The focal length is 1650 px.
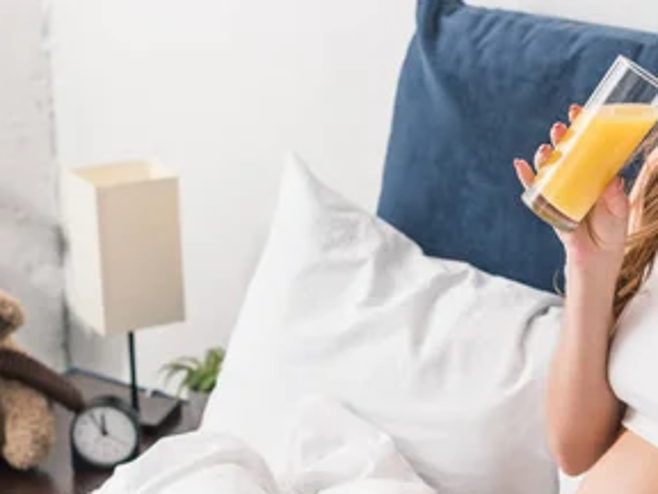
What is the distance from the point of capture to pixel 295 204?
2049 mm

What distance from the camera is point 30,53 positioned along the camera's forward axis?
2.99 metres

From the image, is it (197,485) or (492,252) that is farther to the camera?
(492,252)

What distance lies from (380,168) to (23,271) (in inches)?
35.3

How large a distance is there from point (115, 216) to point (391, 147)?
0.47 m

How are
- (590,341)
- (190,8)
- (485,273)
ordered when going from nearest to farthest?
(590,341) < (485,273) < (190,8)

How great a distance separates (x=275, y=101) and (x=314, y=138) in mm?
98

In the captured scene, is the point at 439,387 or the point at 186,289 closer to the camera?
the point at 439,387

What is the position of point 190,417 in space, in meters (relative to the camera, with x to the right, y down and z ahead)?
(-0.21, 0.25, 2.47)

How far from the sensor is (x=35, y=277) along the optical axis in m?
3.09

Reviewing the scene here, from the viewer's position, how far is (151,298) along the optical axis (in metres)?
2.46

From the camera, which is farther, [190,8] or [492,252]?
[190,8]

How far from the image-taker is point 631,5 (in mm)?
2069

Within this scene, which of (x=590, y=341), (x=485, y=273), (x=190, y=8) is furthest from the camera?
(x=190, y=8)

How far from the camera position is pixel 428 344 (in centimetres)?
188

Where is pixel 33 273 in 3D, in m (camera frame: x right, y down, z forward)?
(-0.54, 0.05, 3.09)

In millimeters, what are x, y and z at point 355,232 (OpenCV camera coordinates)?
(32, -18, 2010)

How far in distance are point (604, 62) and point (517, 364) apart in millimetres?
366

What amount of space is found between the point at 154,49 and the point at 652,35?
3.67 ft

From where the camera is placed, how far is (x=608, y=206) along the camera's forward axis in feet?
5.16

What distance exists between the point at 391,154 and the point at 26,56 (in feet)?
3.55

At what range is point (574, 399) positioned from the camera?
167cm

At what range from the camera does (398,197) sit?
6.88 feet
